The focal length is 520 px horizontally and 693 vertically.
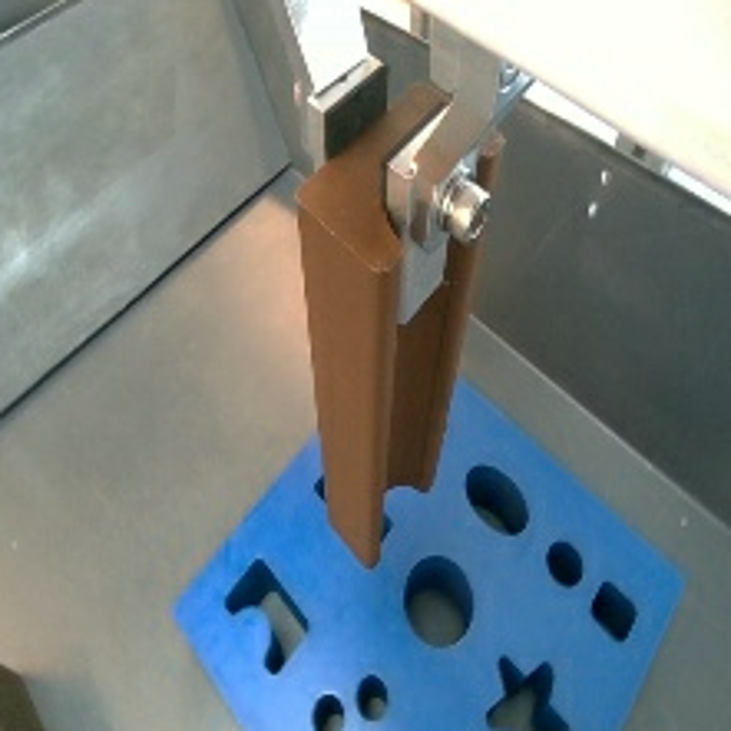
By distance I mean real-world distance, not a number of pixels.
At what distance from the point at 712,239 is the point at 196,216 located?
44.5 centimetres

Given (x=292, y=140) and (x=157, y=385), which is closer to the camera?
(x=157, y=385)

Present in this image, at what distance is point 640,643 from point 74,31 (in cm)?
58.5

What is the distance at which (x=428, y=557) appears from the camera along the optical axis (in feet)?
1.092

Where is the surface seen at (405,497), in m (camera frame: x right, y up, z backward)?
(0.027, -0.067, -0.349)

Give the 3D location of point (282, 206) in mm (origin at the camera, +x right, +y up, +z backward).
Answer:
(-89, 129, -557)

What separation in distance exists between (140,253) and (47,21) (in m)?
0.172

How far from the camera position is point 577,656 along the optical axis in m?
0.302

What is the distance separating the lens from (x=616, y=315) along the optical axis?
38.5cm

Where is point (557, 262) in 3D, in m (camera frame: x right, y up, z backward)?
(0.149, 0.060, -0.403)

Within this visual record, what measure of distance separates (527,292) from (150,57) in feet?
1.317

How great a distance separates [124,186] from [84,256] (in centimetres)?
6.4

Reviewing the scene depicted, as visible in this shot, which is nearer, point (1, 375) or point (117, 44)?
point (1, 375)

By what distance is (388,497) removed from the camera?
350 millimetres

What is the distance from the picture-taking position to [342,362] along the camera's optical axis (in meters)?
0.151

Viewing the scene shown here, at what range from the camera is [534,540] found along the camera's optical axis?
0.333 meters

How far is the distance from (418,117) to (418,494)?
242 mm

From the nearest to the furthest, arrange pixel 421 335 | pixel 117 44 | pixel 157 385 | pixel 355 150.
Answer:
1. pixel 355 150
2. pixel 421 335
3. pixel 157 385
4. pixel 117 44

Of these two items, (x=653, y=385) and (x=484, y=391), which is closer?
(x=653, y=385)

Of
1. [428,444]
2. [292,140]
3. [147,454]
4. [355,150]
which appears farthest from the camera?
[292,140]

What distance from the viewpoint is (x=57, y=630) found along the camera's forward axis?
1.199 feet

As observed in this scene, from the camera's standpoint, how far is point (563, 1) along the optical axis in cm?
7.1

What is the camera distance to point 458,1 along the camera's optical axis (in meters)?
0.080
